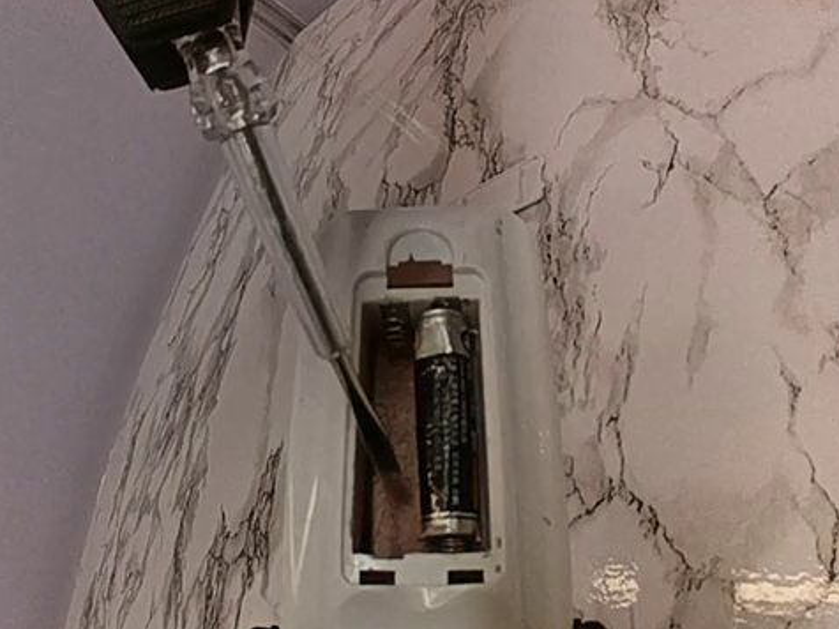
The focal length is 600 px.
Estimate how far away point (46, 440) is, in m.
0.489
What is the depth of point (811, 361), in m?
0.118
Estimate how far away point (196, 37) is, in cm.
7.0
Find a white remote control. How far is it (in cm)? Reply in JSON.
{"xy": [435, 617], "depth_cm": 8.3}
